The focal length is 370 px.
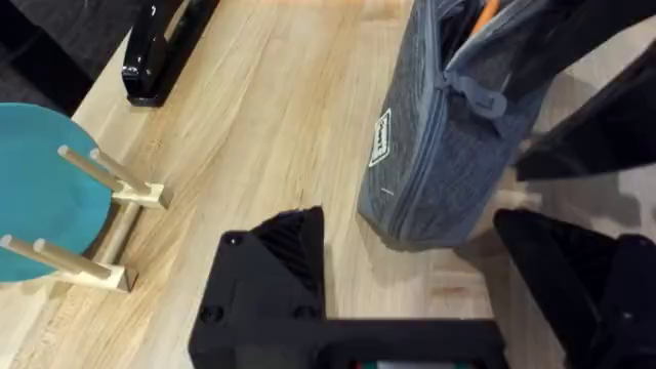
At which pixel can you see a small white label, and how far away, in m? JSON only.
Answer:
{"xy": [381, 138], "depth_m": 0.219}

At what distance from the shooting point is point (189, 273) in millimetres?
270

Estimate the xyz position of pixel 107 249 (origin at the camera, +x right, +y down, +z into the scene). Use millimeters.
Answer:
(-163, 46, 280)

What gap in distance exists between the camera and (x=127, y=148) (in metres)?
0.343

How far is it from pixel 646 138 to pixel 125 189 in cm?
31.6

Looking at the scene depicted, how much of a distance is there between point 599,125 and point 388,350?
10.4cm

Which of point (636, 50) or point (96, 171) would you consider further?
point (636, 50)

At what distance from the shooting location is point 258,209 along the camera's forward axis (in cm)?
28.6

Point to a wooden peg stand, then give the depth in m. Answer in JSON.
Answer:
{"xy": [126, 228], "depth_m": 0.290}

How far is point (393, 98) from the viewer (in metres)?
0.214

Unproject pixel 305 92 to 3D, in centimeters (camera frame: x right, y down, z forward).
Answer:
(-1.7, -8.6, 33.7)

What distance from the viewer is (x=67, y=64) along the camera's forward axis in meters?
1.184

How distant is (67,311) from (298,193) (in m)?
0.189

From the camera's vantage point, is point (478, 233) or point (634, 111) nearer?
point (634, 111)

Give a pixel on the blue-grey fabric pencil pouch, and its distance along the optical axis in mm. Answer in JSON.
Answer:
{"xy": [441, 134], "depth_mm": 192}

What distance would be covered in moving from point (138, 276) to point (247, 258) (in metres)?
0.170

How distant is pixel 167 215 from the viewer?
298 millimetres

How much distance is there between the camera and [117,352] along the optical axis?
25.1 centimetres

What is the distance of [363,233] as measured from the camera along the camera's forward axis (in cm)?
26.1

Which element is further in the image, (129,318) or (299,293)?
(129,318)

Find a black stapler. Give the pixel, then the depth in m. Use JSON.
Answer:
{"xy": [165, 51], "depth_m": 0.366}
